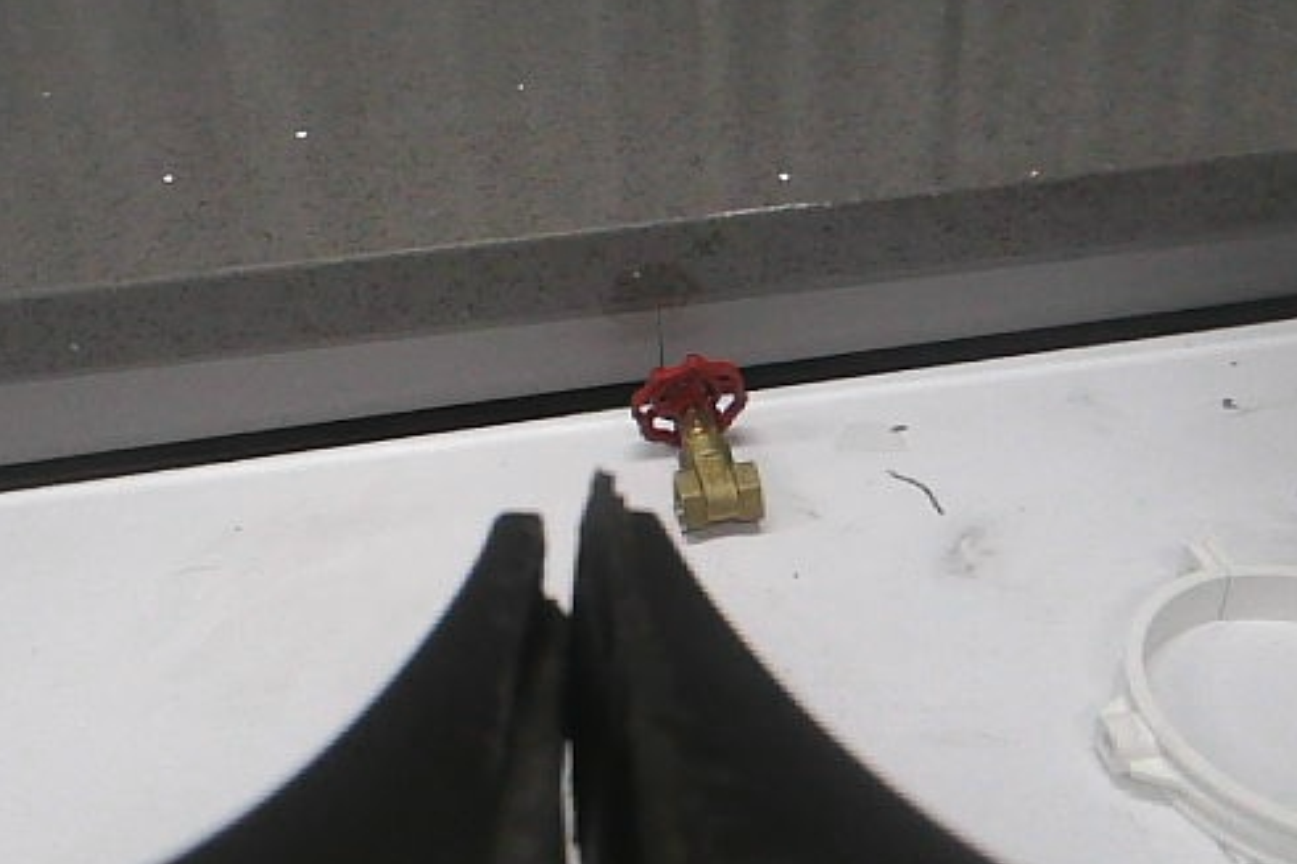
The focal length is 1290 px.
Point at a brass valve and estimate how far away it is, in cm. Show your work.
Location: (690, 400)
Endpoints: (681, 362), (710, 523)
Apparent size = √((710 − 681)² + (523 − 362)²) = 164 px
Actual size ≈ 7.2 cm
Depth = focal length × actual size ÷ apparent size = 1290 × 7.2 ÷ 164 = 56.6 cm
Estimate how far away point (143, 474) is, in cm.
59.0
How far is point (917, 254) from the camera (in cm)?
59.5
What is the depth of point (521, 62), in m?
0.773
